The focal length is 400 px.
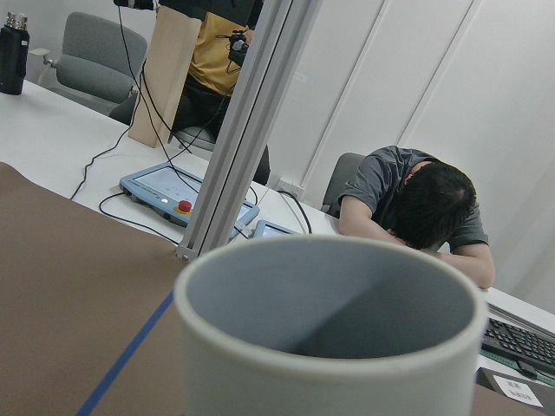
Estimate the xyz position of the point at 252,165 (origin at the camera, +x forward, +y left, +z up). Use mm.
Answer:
(545, 35, 55)

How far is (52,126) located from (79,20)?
1466mm

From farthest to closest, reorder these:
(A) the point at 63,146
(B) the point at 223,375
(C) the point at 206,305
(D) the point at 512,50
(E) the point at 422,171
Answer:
(D) the point at 512,50, (E) the point at 422,171, (A) the point at 63,146, (C) the point at 206,305, (B) the point at 223,375

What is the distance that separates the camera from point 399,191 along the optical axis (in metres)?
1.276

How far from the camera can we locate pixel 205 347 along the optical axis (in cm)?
9.5

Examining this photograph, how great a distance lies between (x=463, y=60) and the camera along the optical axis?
2.186 meters

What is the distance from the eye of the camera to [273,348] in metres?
0.153

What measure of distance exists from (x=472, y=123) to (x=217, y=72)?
5.001 ft

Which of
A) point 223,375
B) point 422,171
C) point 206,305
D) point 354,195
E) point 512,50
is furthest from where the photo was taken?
point 512,50

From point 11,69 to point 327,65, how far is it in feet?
5.291

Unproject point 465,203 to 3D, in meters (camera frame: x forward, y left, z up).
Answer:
(1.093, -0.509, 0.010)

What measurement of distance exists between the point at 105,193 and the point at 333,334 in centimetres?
85.7

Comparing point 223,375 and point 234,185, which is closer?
point 223,375

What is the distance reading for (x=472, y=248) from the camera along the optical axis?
1277mm

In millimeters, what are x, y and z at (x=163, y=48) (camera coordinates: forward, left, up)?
(1132, 325, 446)

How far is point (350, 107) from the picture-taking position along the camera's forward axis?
2.360m

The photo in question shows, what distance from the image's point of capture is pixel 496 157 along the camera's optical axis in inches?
91.87

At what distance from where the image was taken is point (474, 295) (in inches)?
4.41

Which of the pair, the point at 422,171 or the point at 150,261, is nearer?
the point at 150,261

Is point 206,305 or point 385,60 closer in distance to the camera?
point 206,305

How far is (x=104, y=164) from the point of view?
3.354 feet

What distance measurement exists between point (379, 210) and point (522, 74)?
149.9 centimetres

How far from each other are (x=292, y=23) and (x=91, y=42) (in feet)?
7.262
